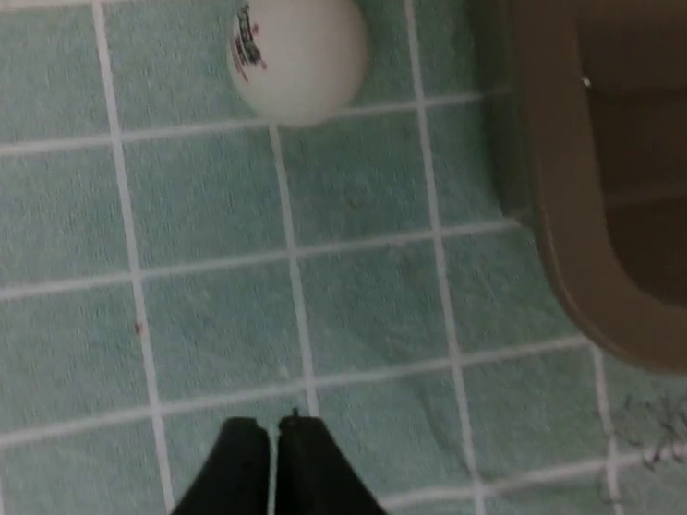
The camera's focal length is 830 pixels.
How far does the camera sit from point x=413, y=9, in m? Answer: 0.270 m
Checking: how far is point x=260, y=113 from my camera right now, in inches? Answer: 9.3 in
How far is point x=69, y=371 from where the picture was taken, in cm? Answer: 23.9 cm
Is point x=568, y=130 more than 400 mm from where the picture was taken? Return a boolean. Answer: False
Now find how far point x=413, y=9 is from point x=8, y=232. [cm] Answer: 14.3 cm
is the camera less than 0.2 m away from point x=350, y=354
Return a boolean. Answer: False
